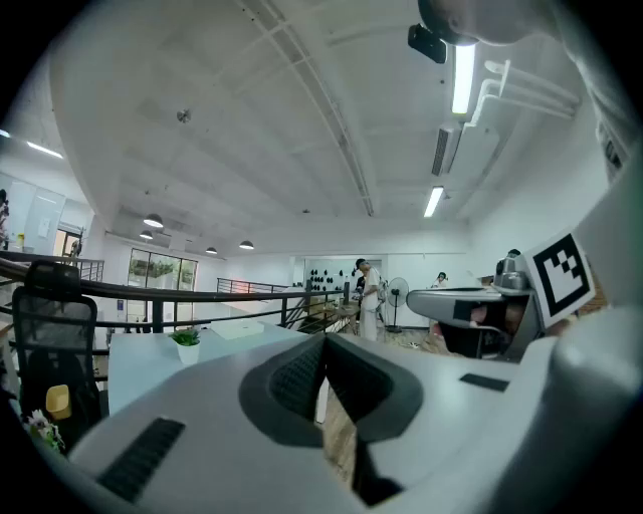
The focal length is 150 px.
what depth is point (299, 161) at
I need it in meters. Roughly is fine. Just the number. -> 2.82
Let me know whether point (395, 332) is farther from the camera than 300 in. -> No.
